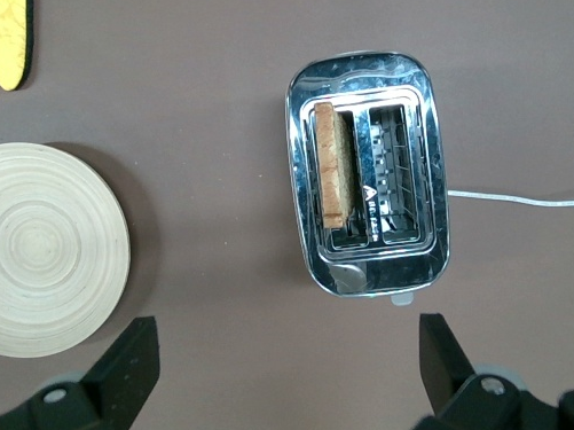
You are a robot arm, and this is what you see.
Find the left/right offset of the toaster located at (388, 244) relative to the tips of the gripper. (in cm)
=> right by 8.4 centimetres
Robot, how far forward along the gripper's pointing direction is the toaster from your fingertips in cm?
=> 28.1 centimetres
